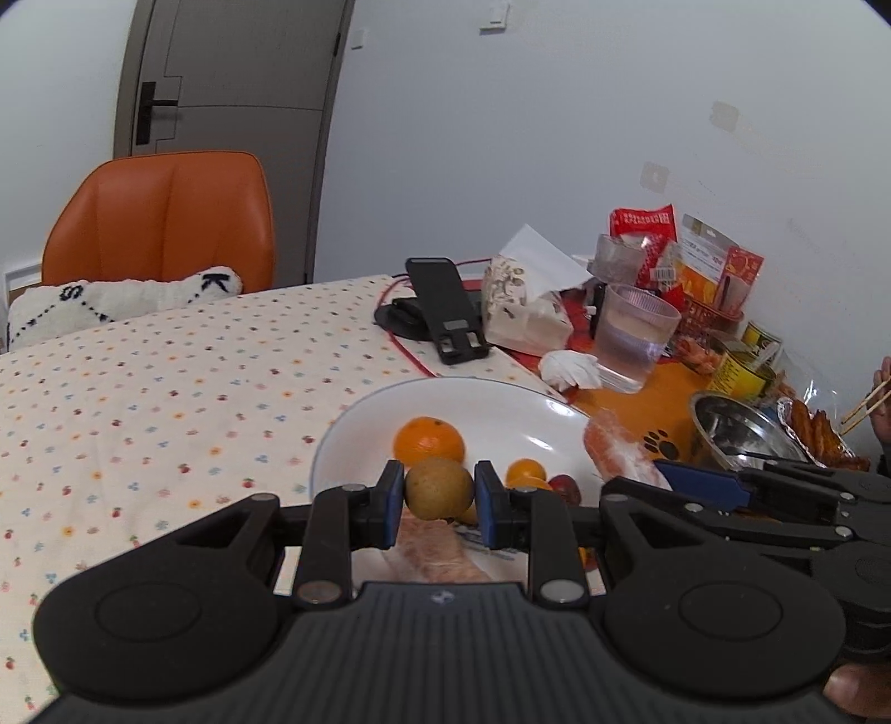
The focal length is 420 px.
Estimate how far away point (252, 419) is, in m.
0.28
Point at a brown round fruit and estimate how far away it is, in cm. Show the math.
Position in the image: (437, 483)
Endpoints: (439, 457), (439, 518)
Size in pixels = 518 - 457 = 61 px
Real size ~ 2.2 cm
Distance = focal length * real size / size in pixels = 420 * 2.2 / 61 = 15.1 cm
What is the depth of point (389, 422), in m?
0.26
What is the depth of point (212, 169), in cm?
58.7
